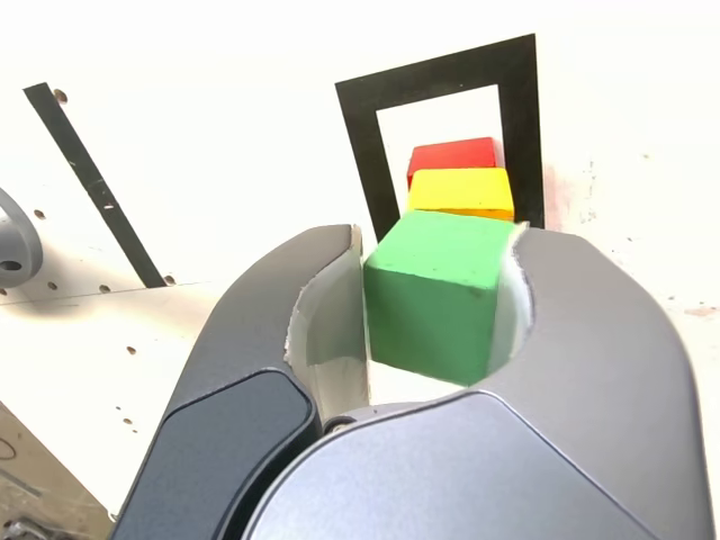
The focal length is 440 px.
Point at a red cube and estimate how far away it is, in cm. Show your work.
Pixel: (476, 152)
Edges: (408, 168), (493, 147)
Span in pixels = √((493 - 408)² + (168 - 147)²) = 88 px
True span ≈ 4.4 cm
Distance from the camera = focal length · true span / span in pixels = 440 · 4.4 / 88 = 22.0 cm
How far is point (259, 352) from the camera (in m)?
0.077
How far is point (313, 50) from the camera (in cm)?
22.0
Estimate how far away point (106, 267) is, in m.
0.335
